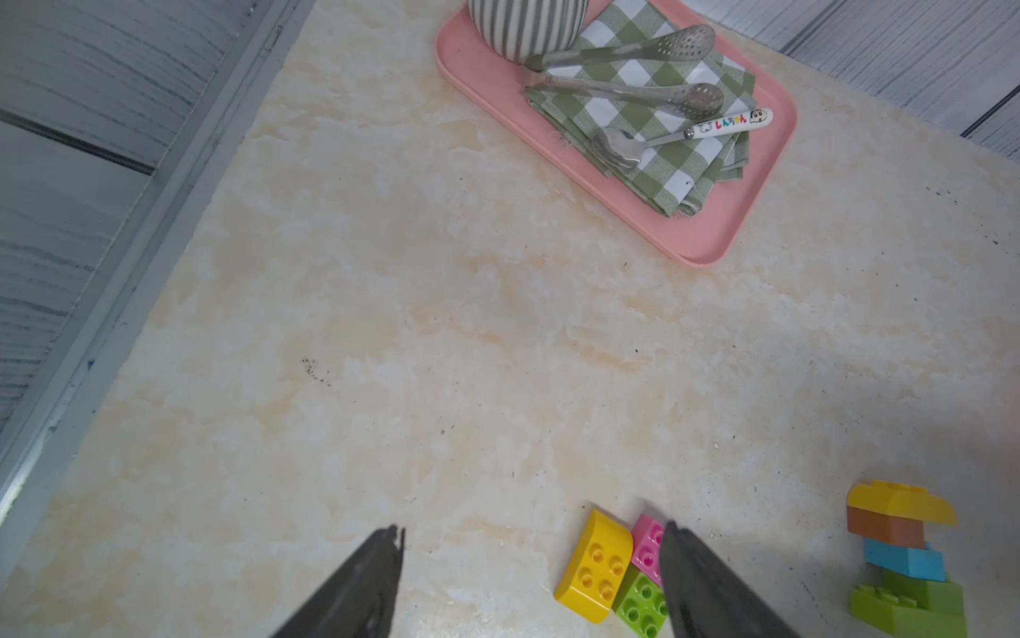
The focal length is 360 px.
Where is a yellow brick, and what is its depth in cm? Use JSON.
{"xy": [589, 586], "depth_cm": 23.9}
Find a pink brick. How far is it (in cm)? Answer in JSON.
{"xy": [646, 532], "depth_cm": 25.4}
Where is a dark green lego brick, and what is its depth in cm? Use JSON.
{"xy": [639, 605], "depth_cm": 24.1}
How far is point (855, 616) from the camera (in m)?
0.275
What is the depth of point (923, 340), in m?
0.336
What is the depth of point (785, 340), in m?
0.313
